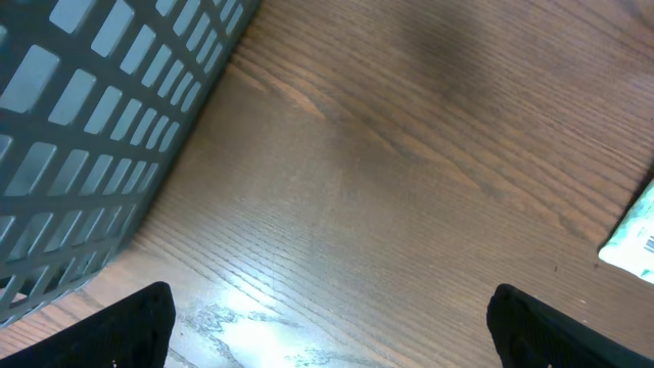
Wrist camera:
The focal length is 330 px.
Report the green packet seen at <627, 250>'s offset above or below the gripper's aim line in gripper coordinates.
down 12.0cm
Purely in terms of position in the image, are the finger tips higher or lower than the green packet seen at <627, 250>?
lower
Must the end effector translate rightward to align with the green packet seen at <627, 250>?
yes
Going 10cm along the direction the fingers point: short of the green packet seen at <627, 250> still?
yes
